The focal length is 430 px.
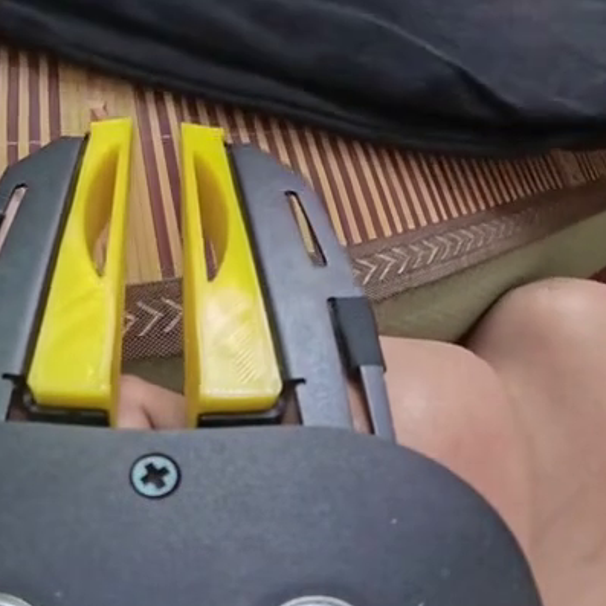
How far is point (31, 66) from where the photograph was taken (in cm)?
17.8

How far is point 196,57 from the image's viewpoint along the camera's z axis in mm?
221

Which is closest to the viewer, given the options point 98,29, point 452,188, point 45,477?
point 45,477

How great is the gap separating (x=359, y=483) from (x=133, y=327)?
0.542ft

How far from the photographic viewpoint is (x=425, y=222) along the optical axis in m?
0.307

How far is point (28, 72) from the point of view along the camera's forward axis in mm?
177

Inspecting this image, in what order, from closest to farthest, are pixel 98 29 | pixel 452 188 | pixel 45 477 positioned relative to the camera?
1. pixel 45 477
2. pixel 98 29
3. pixel 452 188

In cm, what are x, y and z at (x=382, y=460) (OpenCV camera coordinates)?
(1.3, 2.4, 6.6)

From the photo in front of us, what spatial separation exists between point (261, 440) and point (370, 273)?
22.4 cm

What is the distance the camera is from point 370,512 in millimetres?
61

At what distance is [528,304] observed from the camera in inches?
13.57

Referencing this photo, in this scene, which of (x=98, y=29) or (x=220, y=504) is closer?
(x=220, y=504)

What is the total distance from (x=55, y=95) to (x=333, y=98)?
17.8 cm

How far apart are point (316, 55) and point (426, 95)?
3.39 inches

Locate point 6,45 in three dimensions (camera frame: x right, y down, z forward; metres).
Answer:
(-0.164, -0.139, 0.170)

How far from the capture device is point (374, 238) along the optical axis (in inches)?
11.18

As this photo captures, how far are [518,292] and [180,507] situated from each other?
37.0 cm

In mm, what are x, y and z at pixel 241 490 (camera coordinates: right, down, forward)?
(-7, 26, 58)

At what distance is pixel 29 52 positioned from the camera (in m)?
0.177

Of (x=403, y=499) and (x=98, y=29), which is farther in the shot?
(x=98, y=29)

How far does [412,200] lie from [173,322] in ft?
0.621

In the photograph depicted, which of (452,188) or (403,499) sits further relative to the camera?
(452,188)

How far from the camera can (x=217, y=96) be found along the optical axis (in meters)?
0.233
